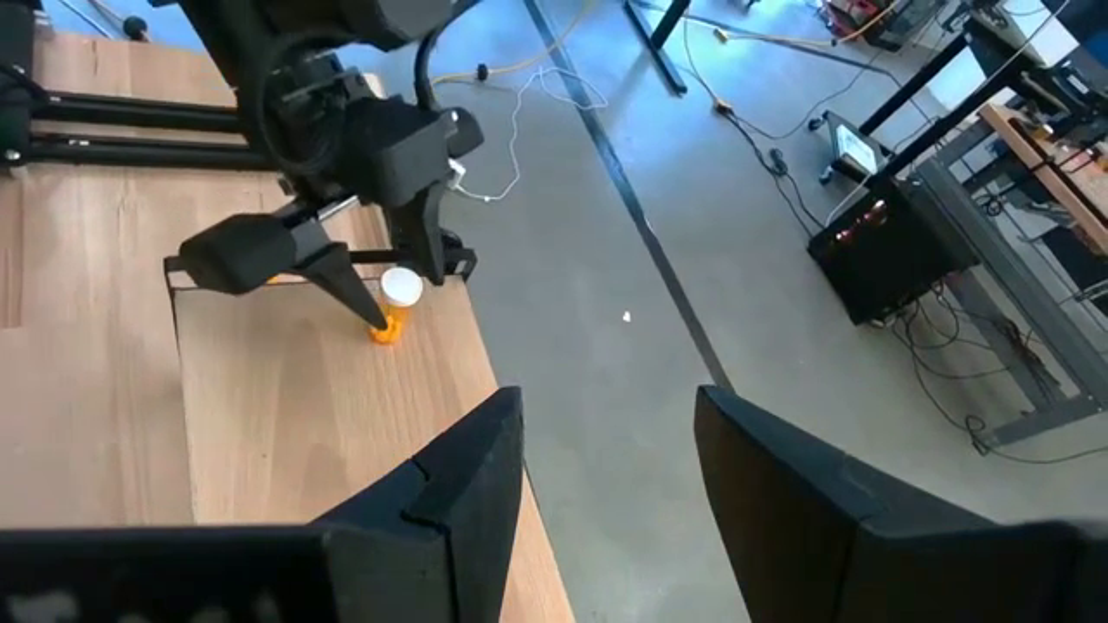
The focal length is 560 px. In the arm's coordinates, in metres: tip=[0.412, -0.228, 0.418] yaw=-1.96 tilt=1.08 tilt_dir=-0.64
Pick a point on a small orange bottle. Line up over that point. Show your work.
Small orange bottle: at (402, 284)
Spot straight below the gripper: below the image
Offset right in the image: about -0.031 m
Offset up in the image: about 0.180 m
Image right, in the arm's axes = (cos(yaw), sin(yaw)) = (cos(-1.96), sin(-1.96)) = (-0.379, -0.925)
Image up, in the arm's axes = (-sin(yaw), cos(yaw)) = (0.925, -0.379)
Move = offset right * image right + offset up * image up = -0.031 * (-0.379, -0.925) + 0.180 * (0.925, -0.379) = (0.178, -0.040) m
Goal = tip + move = (0.412, -0.228) + (0.178, -0.040) = (0.590, -0.268) m
Distance to move = sqrt(0.178^2 + (-0.040)^2) = 0.182 m
Lined up already (within 0.02 m)? 0.182 >= 0.02, so no
